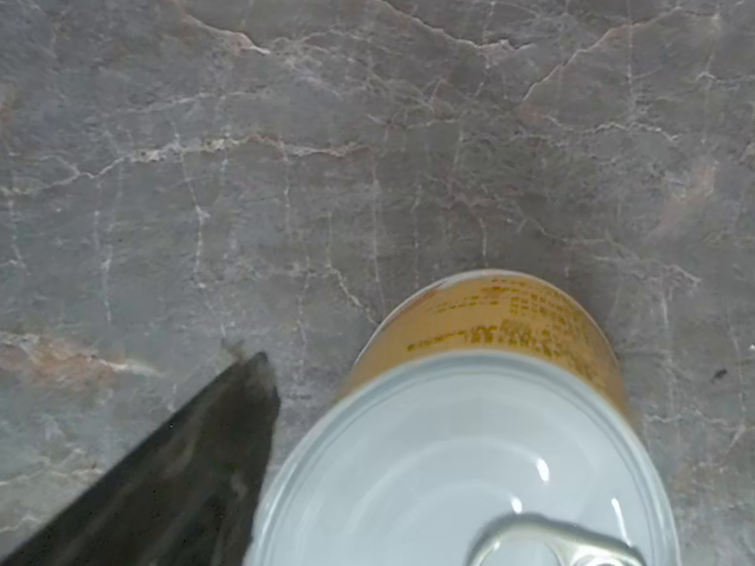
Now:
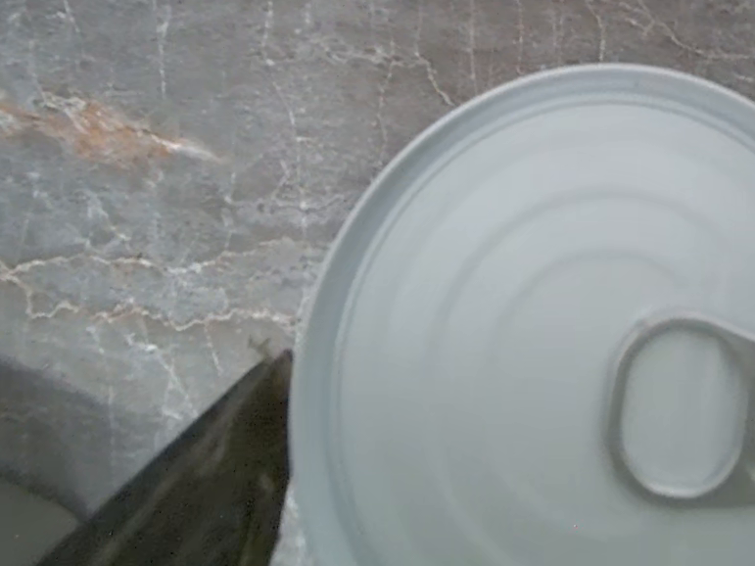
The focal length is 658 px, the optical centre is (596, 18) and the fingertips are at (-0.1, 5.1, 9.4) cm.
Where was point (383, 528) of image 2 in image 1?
out of view
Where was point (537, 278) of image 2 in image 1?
[407, 509]
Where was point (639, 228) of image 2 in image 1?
[481, 463]
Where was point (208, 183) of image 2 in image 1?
[152, 396]
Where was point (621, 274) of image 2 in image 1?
[468, 498]
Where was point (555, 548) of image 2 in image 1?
out of view
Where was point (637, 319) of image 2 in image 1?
[481, 529]
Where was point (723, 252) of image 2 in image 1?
[543, 473]
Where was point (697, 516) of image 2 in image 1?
out of view
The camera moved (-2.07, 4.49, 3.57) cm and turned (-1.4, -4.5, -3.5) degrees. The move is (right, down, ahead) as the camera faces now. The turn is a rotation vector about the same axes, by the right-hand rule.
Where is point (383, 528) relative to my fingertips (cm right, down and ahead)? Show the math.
Match in image 1: out of view, so can't triangulate
Depth by eye ~ 7.8 cm
Right of the camera ~ -2.5 cm
Down from the camera ~ 5.7 cm
Offset = (right, down, depth) - fingertips = (-2.5, 5.7, 7.8) - (-0.1, 5.1, 9.4) = (-2.4, 0.6, -1.6) cm
Would closing now pinch that exact spot? maybe
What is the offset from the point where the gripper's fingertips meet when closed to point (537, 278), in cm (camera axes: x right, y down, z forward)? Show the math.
Match in image 1: (407, 509)
Lens distortion: small, but non-square pixels can throw off triangulation
Depth by eye ~ 8.2 cm
Right of the camera ~ -0.7 cm
Down from the camera ~ 3.1 cm
Offset = (right, down, depth) - fingertips = (-0.7, 3.1, 8.2) - (-0.1, 5.1, 9.4) = (-0.6, -2.0, -1.2) cm
Would closing now pinch that exact spot? no
